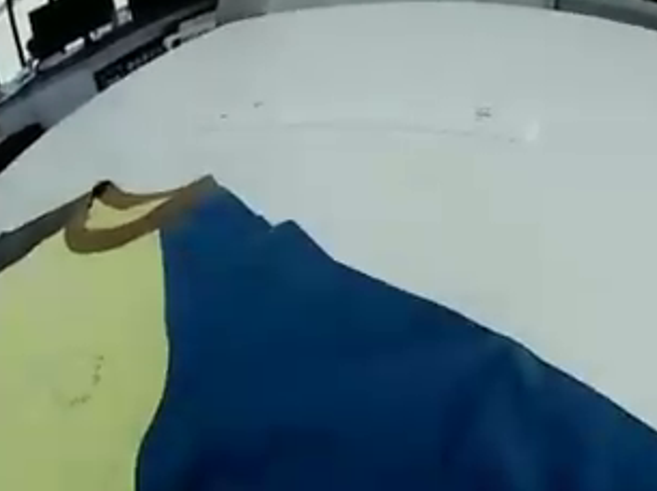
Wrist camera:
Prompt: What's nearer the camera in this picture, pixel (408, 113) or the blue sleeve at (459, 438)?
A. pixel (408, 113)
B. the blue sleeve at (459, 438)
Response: B. the blue sleeve at (459, 438)

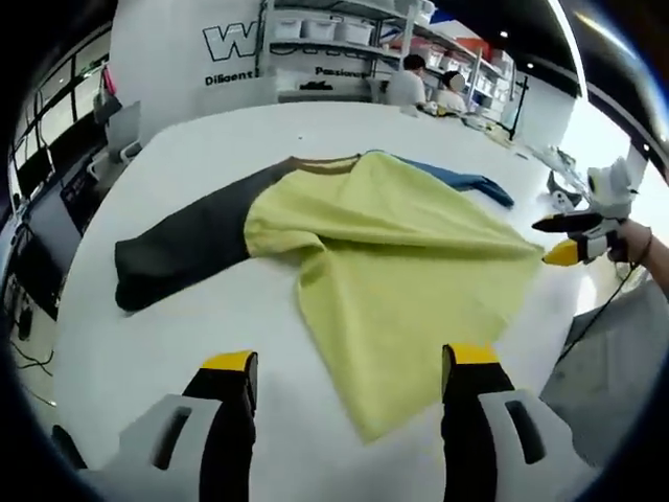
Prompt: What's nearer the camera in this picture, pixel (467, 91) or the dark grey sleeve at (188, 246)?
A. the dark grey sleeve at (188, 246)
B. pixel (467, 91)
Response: A. the dark grey sleeve at (188, 246)

